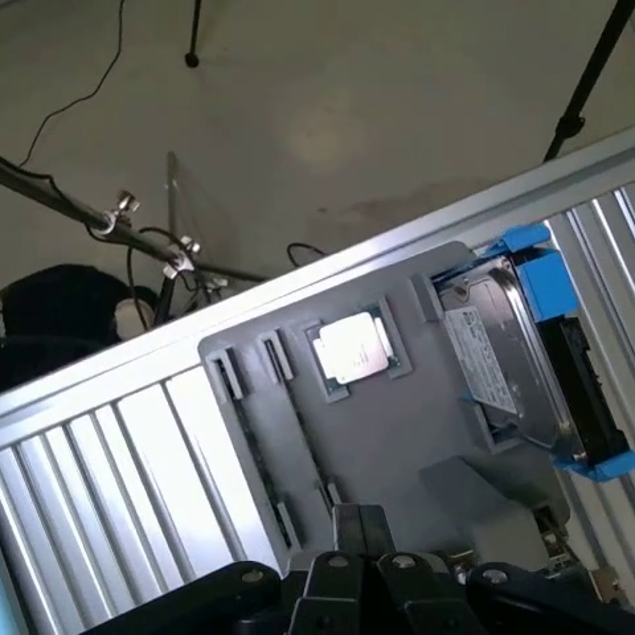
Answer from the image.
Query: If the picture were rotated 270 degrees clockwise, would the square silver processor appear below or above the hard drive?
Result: below
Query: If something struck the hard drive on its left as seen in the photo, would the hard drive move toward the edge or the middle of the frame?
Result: the edge
